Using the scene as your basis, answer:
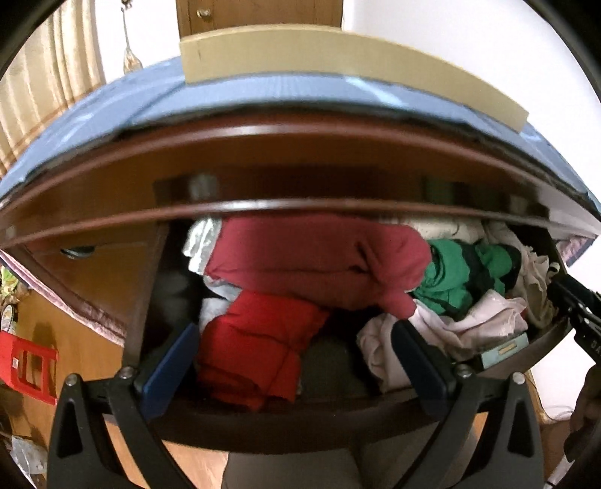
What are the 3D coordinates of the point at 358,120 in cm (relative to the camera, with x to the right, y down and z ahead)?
(2.1, -4.5, 6.4)

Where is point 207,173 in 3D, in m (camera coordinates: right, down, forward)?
(-0.030, -0.029, 0.072)

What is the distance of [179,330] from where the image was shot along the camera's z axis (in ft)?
0.307

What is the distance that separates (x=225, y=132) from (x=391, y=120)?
5.7 centimetres

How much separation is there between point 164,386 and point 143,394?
1.4cm

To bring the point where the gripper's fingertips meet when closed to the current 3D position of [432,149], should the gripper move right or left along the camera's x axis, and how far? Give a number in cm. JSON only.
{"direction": "right", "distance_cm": 5.0}

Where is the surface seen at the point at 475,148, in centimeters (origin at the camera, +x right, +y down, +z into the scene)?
(7.7, -4.6, 6.6)

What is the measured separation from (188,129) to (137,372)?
86mm

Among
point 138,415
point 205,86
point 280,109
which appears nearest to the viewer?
point 138,415

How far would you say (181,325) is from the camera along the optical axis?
97 mm

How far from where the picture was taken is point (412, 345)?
0.271ft

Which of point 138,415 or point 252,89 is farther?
point 252,89

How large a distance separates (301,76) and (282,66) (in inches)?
0.53

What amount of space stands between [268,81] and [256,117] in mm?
45

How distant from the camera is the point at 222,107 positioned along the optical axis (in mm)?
63

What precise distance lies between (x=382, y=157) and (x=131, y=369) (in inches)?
4.67

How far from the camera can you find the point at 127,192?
0.073 metres

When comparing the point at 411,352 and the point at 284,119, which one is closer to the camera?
the point at 284,119

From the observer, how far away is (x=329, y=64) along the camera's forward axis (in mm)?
94

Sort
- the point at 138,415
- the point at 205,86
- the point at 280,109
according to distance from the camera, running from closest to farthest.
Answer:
the point at 138,415
the point at 280,109
the point at 205,86

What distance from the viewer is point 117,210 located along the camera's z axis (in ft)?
0.261

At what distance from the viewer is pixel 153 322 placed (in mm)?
109

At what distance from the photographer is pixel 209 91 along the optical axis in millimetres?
77

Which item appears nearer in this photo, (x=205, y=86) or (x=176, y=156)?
(x=176, y=156)

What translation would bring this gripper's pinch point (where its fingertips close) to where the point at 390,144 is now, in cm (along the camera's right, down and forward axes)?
(3.2, -7.2, -6.6)

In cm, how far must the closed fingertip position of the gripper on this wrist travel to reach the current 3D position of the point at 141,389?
9.2
